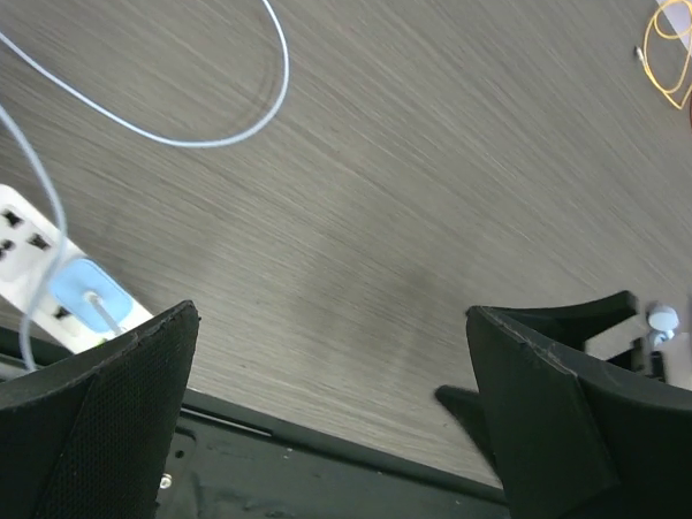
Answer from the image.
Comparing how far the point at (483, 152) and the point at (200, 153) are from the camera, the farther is the point at (483, 152).
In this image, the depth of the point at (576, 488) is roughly 8 centimetres.
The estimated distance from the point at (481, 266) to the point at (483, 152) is 12 centimetres.
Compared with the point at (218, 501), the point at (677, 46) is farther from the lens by 30 centimetres.
